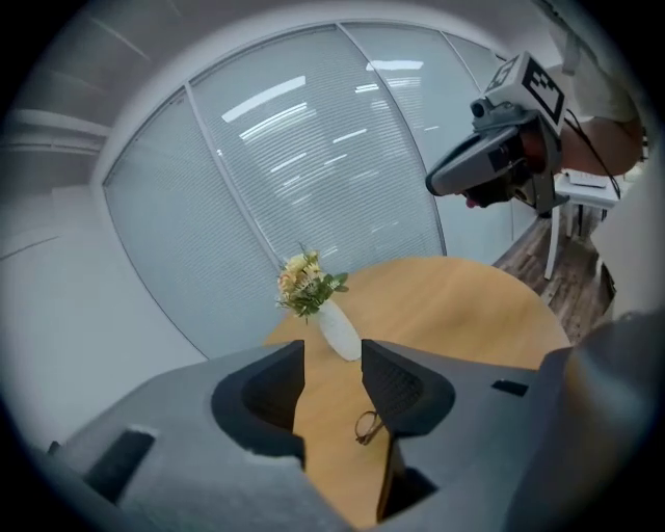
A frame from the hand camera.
For this image, determine the depth of the surface at (x=474, y=258).
111.9 centimetres

Can you tell how far the surface at (x=214, y=253) is from the camera?
80.6 centimetres

what is the distance from camera to the surface at (x=230, y=194) minus the distance to the surface at (x=441, y=333)
39.4 centimetres

I need to know: is the surface at (x=256, y=288) over 50 centimetres from the camera?
Yes

Roughly how far is the surface at (x=324, y=356) from the surface at (x=445, y=273) in the actual scene?
50.3 centimetres

